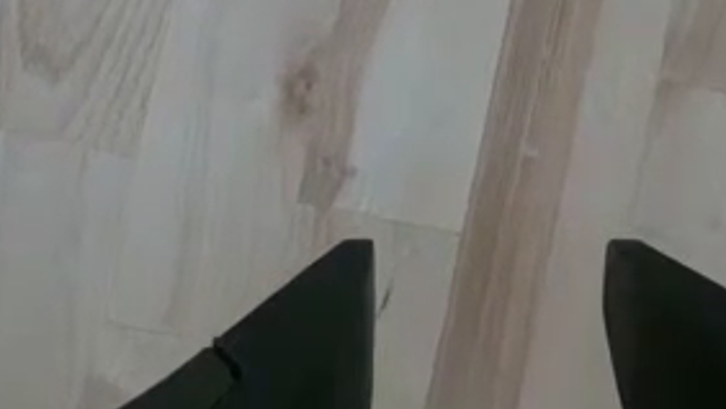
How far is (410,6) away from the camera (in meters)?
0.234

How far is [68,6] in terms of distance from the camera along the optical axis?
235 mm

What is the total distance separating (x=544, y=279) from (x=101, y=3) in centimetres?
14.6

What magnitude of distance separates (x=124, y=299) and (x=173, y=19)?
0.259ft

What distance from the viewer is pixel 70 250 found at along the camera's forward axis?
0.776ft

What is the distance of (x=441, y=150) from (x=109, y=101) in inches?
3.68

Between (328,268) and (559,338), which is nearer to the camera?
(328,268)

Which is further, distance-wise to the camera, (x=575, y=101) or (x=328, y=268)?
(x=575, y=101)

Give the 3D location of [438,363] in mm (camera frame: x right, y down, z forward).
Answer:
(22, 44, 236)

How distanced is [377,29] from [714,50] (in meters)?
0.098

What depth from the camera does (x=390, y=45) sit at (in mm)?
234

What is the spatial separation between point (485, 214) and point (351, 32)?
64 mm

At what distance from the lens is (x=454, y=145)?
23.4 centimetres

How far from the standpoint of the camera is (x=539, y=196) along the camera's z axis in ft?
0.769

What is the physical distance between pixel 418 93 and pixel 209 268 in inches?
2.98

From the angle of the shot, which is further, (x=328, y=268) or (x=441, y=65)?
(x=441, y=65)

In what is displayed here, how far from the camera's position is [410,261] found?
0.772 ft

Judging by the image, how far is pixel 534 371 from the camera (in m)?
0.235

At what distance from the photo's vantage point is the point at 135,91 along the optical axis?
235 millimetres

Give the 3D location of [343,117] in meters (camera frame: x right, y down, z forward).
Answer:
(-0.005, -0.025, 0.235)

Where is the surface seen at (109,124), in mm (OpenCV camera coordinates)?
(-70, -23, 236)
